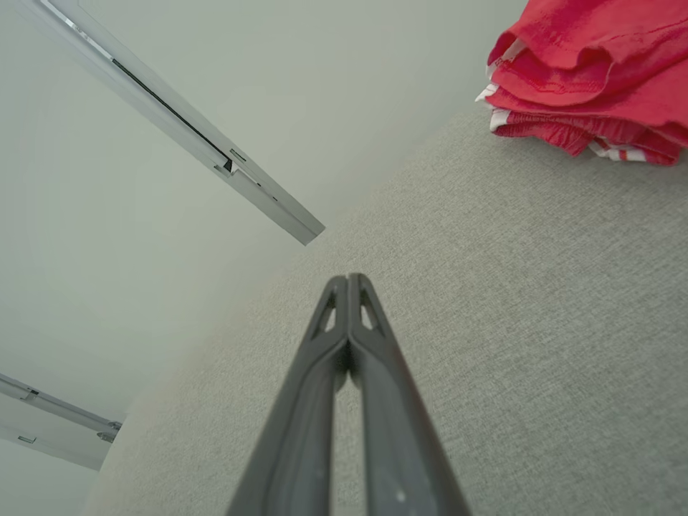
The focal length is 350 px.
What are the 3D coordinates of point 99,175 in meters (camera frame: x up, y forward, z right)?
(0.153, 0.636, -0.452)

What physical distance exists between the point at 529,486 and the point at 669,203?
0.149 meters

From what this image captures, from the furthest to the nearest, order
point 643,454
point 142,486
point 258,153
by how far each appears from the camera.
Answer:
point 258,153 > point 142,486 > point 643,454

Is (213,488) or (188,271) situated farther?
(188,271)

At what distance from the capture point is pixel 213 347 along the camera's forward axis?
0.473 m

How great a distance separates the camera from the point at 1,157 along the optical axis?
23.52 inches

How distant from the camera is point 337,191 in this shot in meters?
0.772

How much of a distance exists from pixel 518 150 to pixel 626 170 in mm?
84

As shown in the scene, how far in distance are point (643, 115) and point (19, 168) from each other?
865 mm

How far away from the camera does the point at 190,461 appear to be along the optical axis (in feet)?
1.090

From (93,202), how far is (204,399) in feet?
1.662

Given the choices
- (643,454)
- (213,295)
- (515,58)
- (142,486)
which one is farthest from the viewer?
(213,295)

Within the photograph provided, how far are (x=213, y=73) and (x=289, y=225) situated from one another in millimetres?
332

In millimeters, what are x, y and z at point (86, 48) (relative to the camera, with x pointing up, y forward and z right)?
(313, 503, -384)

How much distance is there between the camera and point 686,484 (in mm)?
118

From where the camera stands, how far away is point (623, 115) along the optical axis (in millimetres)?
166

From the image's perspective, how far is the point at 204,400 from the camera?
0.389 meters

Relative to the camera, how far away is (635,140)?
18.5 centimetres

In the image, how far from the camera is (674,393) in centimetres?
13.4

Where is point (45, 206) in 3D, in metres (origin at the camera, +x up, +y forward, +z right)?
(0.101, 0.662, -0.583)

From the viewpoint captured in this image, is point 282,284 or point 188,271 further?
point 188,271

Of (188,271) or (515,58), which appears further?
(188,271)

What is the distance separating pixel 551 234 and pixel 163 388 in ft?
1.815
